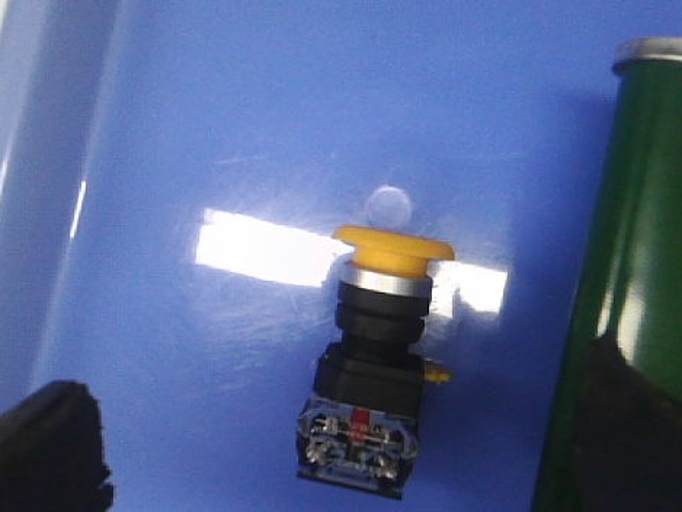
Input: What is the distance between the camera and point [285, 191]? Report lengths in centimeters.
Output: 25.1 centimeters
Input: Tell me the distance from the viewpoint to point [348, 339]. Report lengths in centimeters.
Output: 22.0 centimeters
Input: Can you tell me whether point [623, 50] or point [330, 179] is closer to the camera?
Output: point [623, 50]
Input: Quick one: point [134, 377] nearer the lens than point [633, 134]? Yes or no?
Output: no
